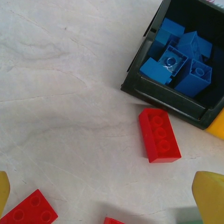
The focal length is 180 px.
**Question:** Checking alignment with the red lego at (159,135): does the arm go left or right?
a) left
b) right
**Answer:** b)

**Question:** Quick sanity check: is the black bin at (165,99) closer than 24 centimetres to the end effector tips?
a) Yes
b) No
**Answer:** a)

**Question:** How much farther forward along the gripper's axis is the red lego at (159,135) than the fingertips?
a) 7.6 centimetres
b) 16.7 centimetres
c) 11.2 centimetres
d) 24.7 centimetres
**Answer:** c)

